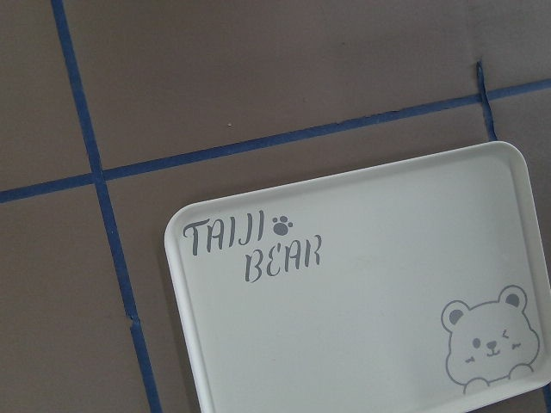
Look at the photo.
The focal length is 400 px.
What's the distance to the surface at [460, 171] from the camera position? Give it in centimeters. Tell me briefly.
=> The range from the camera to the surface at [460, 171] is 42.3 cm.
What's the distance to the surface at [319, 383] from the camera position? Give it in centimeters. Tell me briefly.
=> The range from the camera to the surface at [319, 383] is 39.5 cm.
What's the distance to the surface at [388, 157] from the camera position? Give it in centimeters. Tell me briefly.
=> The range from the camera to the surface at [388, 157] is 41.3 cm.
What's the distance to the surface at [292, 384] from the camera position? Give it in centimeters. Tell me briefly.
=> The range from the camera to the surface at [292, 384] is 39.1 cm.
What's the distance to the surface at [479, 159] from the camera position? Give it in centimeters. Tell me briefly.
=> The range from the camera to the surface at [479, 159] is 42.6 cm.
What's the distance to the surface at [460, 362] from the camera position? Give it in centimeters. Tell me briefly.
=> The range from the camera to the surface at [460, 362] is 42.0 cm.
